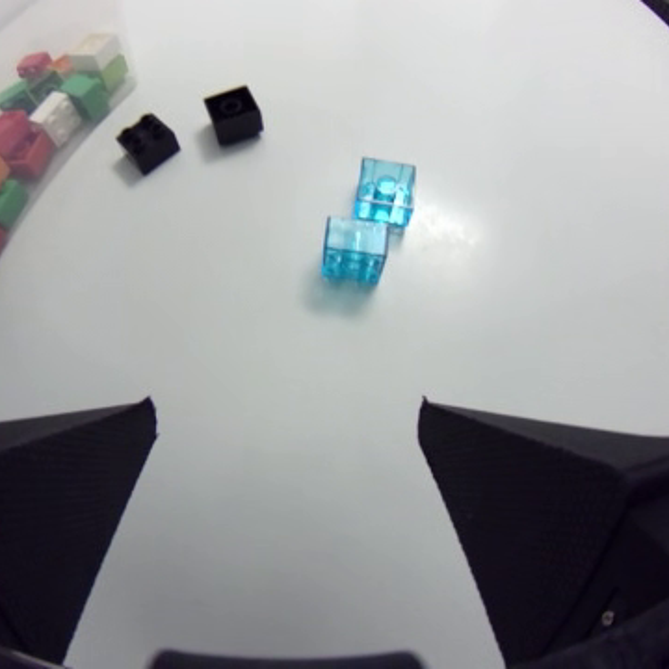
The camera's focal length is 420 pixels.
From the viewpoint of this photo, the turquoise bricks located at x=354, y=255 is 0.204 m away.
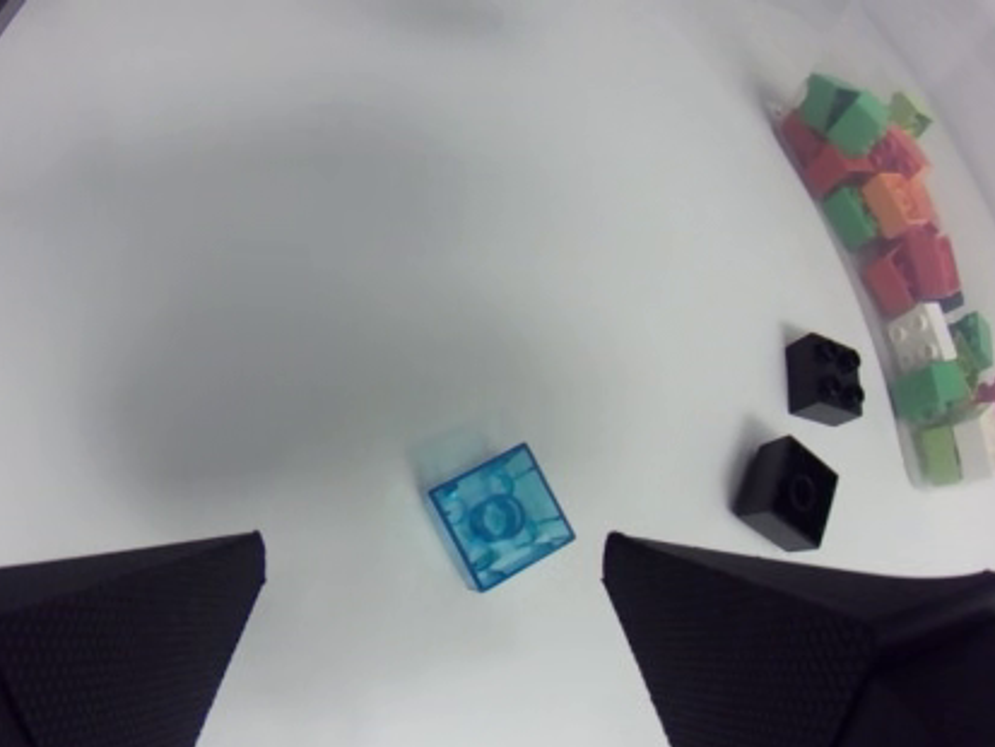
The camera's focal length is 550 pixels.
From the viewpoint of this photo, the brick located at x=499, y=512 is 0.149 m away.
